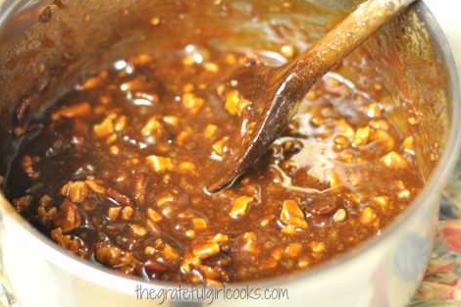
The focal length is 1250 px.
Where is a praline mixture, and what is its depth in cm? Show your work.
Position in the image: (178, 149)
Edge pixels: (13, 164), (419, 170)
Apparent size = √((419 - 13)² + (170 - 164)²) = 406 px
True size ≈ 16.6 cm
Depth = focal length × true size / apparent size = 1250 × 16.6 / 406 = 51.1 cm
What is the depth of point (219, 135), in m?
0.524
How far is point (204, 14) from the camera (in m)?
0.564
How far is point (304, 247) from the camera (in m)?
0.479
